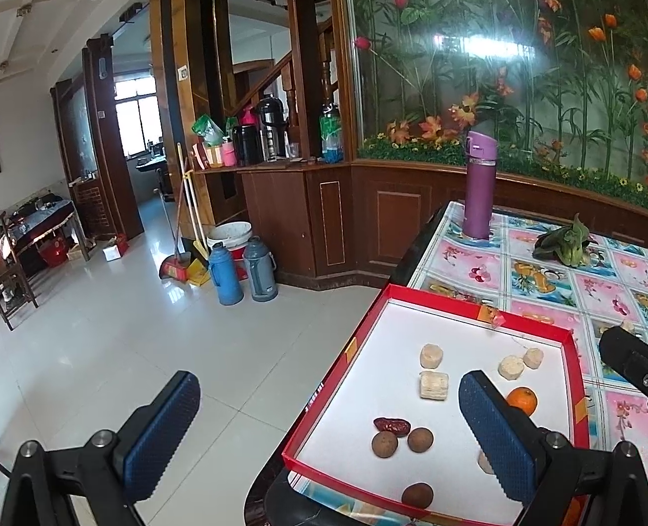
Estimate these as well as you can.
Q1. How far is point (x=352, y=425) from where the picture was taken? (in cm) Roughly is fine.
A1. roughly 25 centimeters

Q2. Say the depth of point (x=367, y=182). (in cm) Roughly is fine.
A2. roughly 151 centimeters

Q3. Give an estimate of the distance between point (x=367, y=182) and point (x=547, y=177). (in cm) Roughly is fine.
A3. roughly 91 centimeters

